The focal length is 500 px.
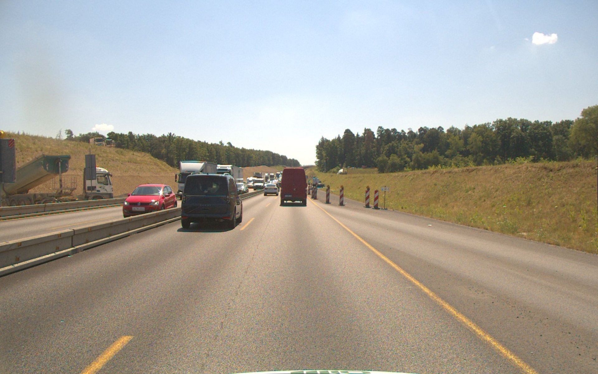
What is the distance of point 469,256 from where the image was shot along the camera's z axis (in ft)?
36.6

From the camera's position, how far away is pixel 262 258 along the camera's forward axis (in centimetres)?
1043

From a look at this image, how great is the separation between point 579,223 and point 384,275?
42.8 ft

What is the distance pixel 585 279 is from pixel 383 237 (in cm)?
666

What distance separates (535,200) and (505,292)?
1841 cm

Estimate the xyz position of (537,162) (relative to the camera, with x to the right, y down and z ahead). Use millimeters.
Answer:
(13747, -1196, 29617)

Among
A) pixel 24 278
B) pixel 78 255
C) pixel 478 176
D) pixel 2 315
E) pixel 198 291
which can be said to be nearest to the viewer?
pixel 2 315

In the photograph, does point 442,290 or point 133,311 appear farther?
point 442,290

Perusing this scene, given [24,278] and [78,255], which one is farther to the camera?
[78,255]

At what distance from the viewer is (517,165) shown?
31641mm

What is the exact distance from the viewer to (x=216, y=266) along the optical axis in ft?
30.7

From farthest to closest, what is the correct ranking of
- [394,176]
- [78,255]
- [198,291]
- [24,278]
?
[394,176]
[78,255]
[24,278]
[198,291]

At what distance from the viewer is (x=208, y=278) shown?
8151 mm

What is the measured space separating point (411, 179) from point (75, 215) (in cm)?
3650

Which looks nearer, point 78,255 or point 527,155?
point 78,255

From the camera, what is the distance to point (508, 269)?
948 cm

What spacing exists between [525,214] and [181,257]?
17553 mm

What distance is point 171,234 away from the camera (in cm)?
1515

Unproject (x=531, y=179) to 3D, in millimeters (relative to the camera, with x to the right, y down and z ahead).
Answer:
(12330, -259, 27202)

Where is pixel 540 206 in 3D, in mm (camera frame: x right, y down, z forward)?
(10653, 962, 22647)

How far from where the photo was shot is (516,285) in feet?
25.8

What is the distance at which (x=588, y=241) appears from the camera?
16206 mm

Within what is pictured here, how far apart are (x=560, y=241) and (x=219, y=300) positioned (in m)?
11.9
